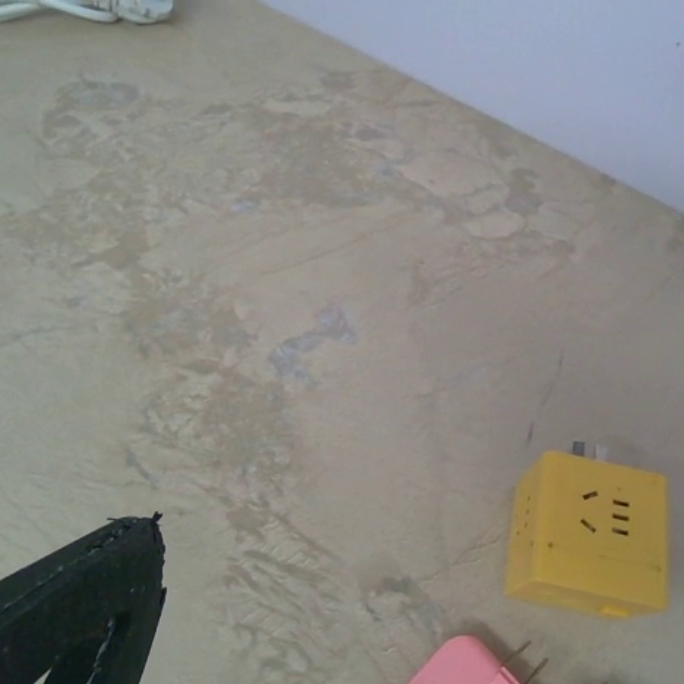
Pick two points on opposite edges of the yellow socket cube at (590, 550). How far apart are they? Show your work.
Real size ≈ 7.1 cm
Edges: (582, 611), (603, 460)
Size in the image = √((603 - 582)² + (611 - 460)²) = 152 px
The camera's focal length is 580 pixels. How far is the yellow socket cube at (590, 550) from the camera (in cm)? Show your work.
Depth = focal length · real size / size in the image = 580 · 7.1 / 152 = 27.1 cm
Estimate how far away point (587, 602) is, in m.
0.257
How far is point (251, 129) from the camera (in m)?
0.424
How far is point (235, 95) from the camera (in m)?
0.439
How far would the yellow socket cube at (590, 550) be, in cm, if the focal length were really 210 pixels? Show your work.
Depth = focal length · real size / size in the image = 210 · 7.1 / 152 = 9.8 cm
